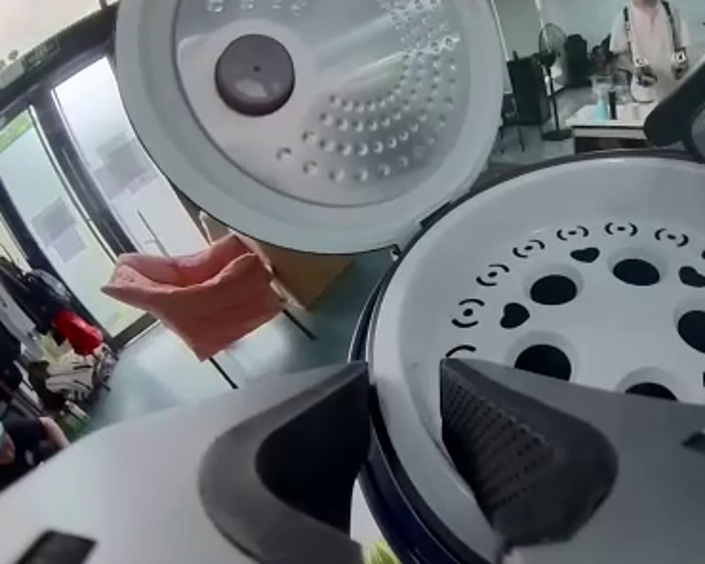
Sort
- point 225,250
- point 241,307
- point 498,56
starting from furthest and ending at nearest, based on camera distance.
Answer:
point 225,250 → point 241,307 → point 498,56

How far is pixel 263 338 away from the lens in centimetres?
189.7

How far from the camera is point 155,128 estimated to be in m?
0.112

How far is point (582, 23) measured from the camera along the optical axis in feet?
9.891

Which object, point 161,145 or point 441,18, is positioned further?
point 441,18

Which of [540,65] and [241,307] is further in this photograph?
[540,65]

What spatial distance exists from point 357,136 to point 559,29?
7115 mm

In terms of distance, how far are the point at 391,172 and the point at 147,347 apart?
10.161ft

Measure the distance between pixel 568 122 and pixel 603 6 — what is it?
515.3 centimetres

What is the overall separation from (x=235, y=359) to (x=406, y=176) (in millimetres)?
1939

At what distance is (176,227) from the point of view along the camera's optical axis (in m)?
2.580

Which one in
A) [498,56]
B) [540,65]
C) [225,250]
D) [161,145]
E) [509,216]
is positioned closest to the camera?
[161,145]

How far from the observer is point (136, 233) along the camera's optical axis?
2416mm

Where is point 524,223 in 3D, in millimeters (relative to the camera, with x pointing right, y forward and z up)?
(97, 141, 30)

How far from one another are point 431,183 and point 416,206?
2.4 centimetres

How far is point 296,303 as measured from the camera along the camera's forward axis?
1961mm

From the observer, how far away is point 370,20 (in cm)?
14.6

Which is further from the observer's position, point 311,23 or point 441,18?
point 441,18

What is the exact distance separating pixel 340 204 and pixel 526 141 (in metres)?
4.055

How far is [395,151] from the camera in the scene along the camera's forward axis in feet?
0.594

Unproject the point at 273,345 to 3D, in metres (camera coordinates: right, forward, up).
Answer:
(-0.482, 1.794, -0.393)

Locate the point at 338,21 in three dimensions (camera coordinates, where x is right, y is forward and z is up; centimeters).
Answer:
(-1.6, 14.0, 16.4)

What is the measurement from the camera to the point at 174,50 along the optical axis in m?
0.107
